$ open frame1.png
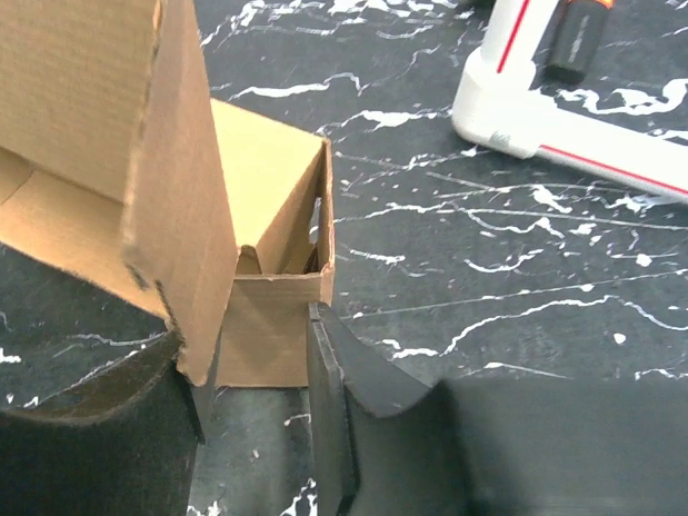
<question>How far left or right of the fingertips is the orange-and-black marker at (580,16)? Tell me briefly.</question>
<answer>Best guess: 20.9 cm right.</answer>
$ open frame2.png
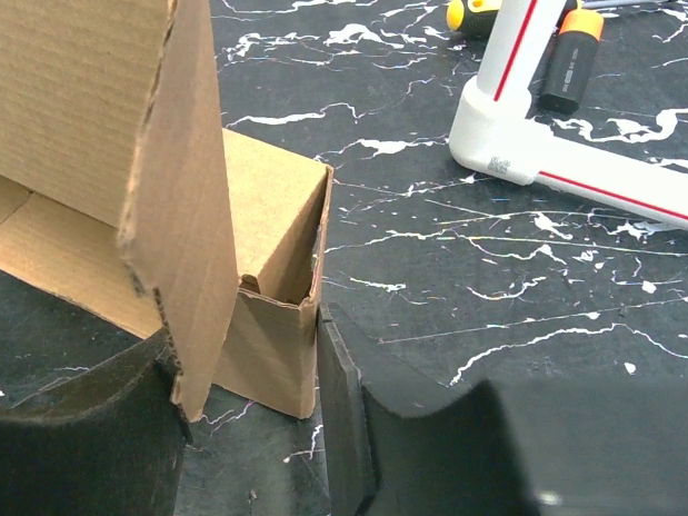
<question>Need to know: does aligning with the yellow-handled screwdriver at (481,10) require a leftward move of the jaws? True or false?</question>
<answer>False.</answer>
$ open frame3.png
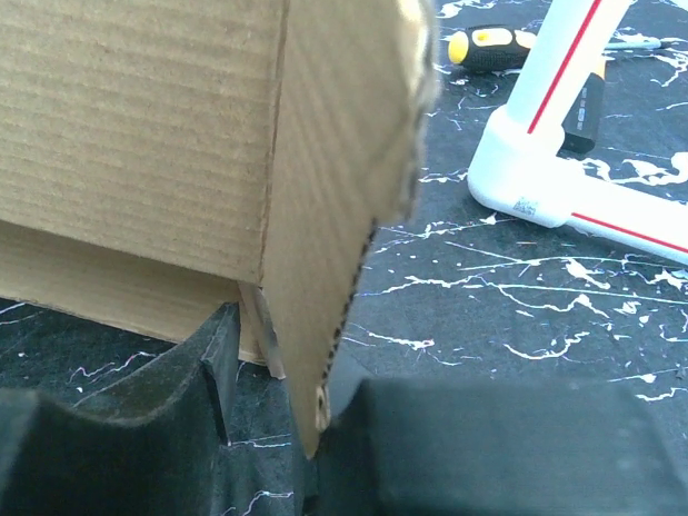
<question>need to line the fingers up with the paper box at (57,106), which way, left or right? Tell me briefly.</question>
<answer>Confirmed: left.</answer>
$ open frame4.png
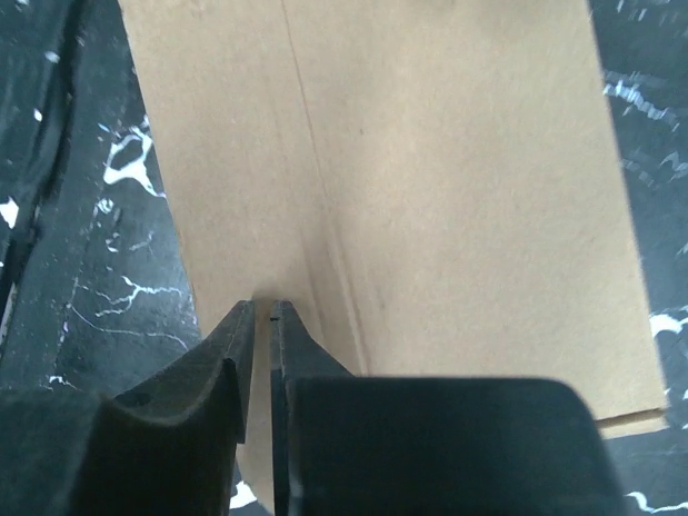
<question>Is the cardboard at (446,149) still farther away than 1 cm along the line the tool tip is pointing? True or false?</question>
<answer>True.</answer>
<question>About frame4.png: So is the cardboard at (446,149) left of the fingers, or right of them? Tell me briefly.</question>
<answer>Confirmed: right.</answer>
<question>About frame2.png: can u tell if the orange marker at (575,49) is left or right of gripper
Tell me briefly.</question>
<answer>Right.</answer>
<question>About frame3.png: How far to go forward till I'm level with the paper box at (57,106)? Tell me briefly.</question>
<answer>1.0 cm.</answer>
